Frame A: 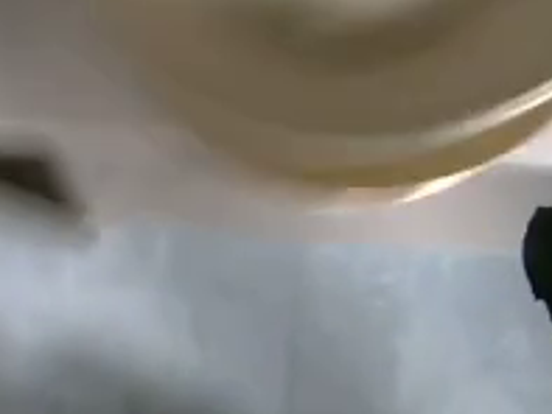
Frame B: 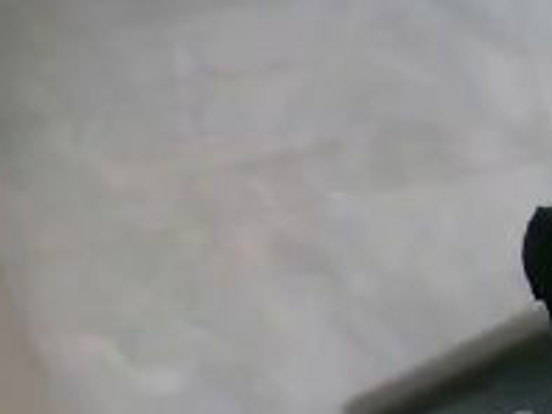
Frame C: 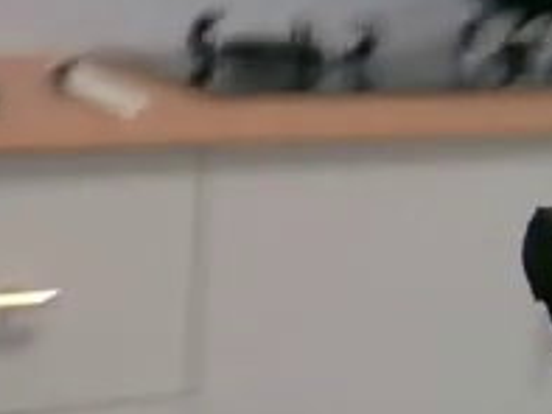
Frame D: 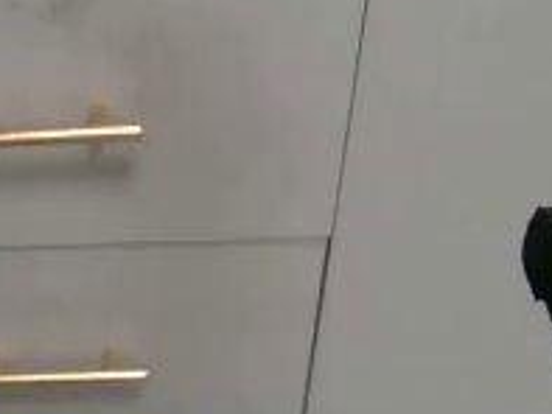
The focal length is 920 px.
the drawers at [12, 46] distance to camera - 514 millimetres
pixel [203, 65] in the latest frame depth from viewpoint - 539 millimetres
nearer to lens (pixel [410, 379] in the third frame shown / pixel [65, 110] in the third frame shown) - Pixel [65, 110] in the third frame shown
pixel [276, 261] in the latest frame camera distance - 643 millimetres
